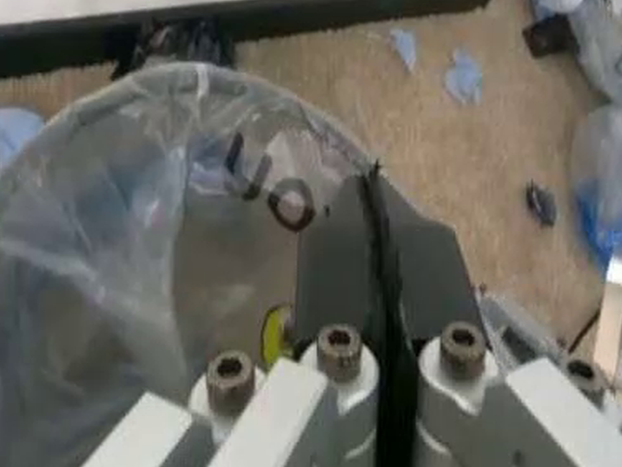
<question>Give me the depth of the surface at (386, 45).</question>
<answer>0.739 m</answer>
<question>how far is the surface at (78, 81) from the surface at (386, 45) in real life</question>
<answer>0.405 m</answer>
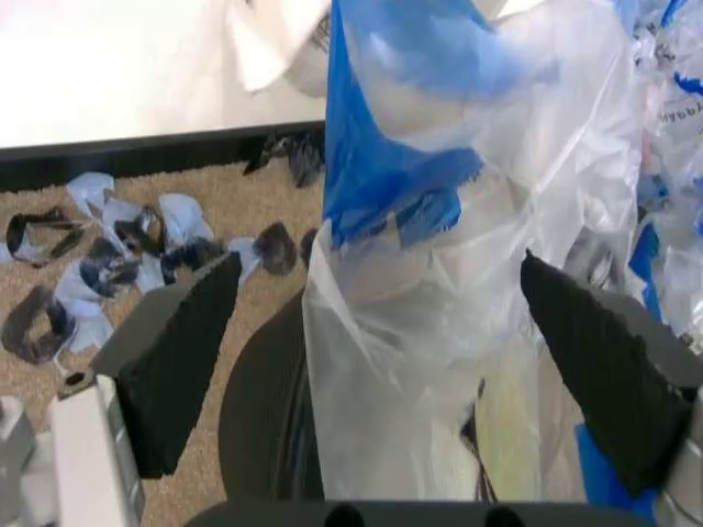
<question>Give me the depth of the surface at (207, 111).</question>
<answer>0.446 m</answer>
<question>how far is the surface at (118, 310) from the surface at (103, 139) in real life</question>
<answer>0.150 m</answer>
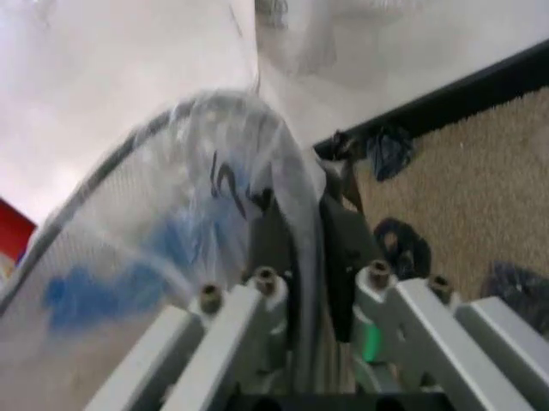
<question>Give me the depth of the surface at (14, 196).</question>
<answer>0.694 m</answer>
<question>how far is the surface at (90, 20) from the surface at (402, 86) in real life</question>
<answer>0.455 m</answer>
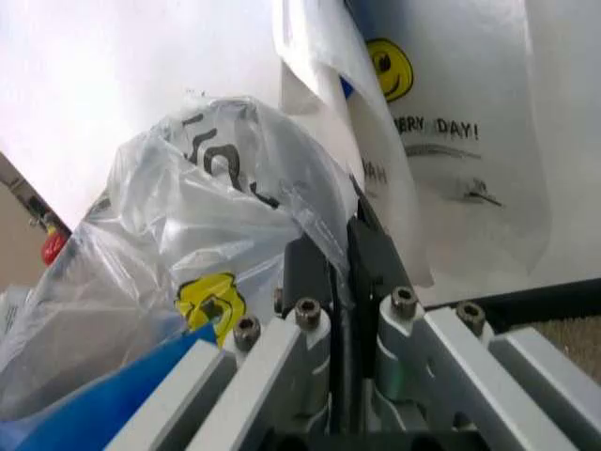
<question>Give me the depth of the bag at (236, 178).</question>
<answer>0.148 m</answer>
<question>how far is the bag at (236, 178) from the surface at (502, 265) in real life</question>
<answer>0.429 m</answer>
